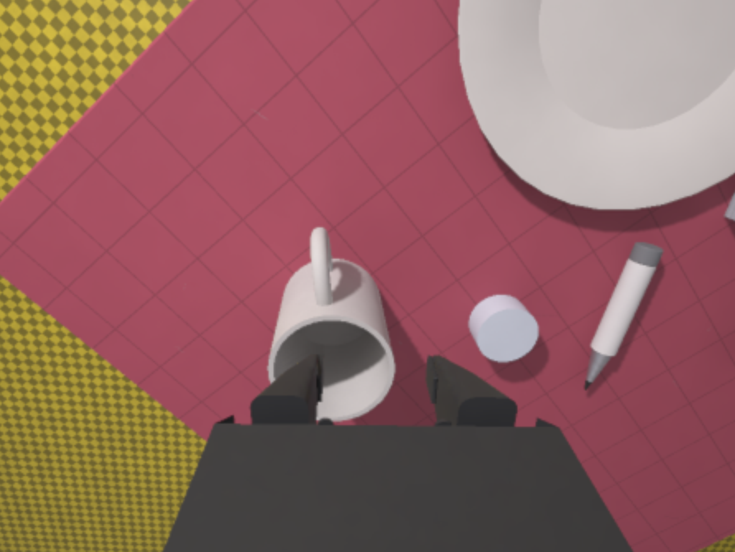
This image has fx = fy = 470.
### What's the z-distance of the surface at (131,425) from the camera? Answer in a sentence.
The photo places the surface at (131,425) at a depth of 1.271 metres.

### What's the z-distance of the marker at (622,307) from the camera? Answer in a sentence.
The photo places the marker at (622,307) at a depth of 0.350 metres.

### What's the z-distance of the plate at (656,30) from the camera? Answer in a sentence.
The photo places the plate at (656,30) at a depth of 0.291 metres.

